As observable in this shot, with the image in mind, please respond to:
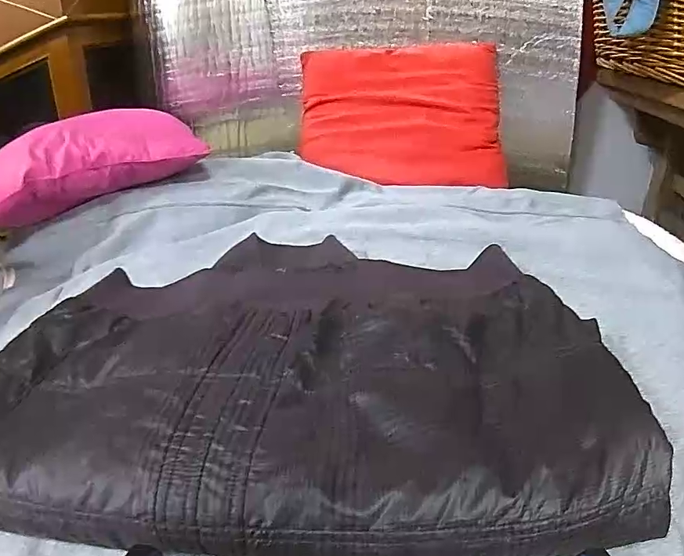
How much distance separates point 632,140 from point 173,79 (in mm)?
1048

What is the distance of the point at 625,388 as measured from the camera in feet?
0.918

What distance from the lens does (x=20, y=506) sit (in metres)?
0.237

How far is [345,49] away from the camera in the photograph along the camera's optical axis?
1.000 meters

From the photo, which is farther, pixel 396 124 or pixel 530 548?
pixel 396 124

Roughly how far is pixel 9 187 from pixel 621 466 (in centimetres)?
74.9

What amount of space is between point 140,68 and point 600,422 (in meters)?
1.161

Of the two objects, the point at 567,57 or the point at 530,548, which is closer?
the point at 530,548

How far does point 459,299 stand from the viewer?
1.327 feet

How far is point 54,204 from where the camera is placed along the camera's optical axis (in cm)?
63.2

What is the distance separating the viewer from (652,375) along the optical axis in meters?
0.389

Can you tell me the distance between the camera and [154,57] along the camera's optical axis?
1.003 metres

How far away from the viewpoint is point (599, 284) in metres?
0.538

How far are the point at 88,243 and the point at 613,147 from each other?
3.458 ft

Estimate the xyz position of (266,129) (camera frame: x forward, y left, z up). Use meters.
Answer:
(1.122, 0.178, 0.366)

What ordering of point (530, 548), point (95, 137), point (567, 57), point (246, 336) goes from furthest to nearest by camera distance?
point (567, 57) → point (95, 137) → point (246, 336) → point (530, 548)

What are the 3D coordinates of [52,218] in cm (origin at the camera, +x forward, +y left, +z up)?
(66.7, 45.0, 12.1)

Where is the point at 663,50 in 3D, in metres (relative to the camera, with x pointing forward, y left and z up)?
(0.680, -0.564, 0.468)

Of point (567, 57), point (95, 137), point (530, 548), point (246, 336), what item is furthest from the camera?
point (567, 57)

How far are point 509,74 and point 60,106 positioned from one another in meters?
0.942

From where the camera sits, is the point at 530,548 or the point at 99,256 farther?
the point at 99,256

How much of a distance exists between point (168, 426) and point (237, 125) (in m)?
0.973

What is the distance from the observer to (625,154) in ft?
3.133
